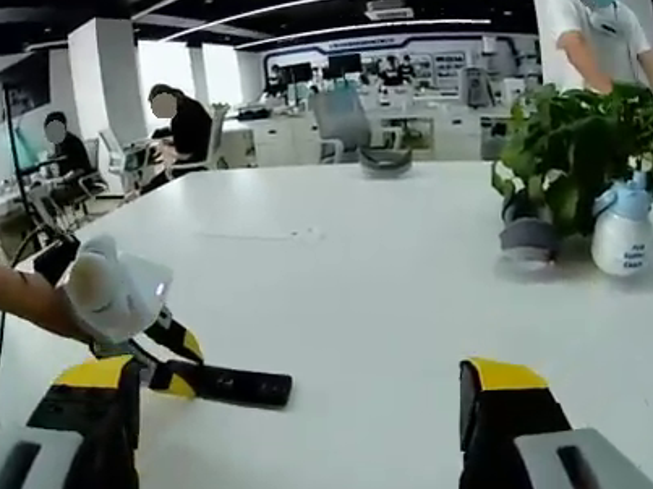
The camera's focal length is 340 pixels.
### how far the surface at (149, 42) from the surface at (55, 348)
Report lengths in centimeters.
535 centimeters

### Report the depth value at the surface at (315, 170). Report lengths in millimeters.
Maybe 1132 millimeters.

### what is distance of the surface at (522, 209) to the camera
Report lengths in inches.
Roughly 21 inches from the viewpoint.

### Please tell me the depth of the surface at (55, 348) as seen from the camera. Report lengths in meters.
Somewhere near 0.37 meters.

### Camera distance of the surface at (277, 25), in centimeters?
The camera is 439 centimeters from the surface at (277, 25).

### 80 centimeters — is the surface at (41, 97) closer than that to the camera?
no

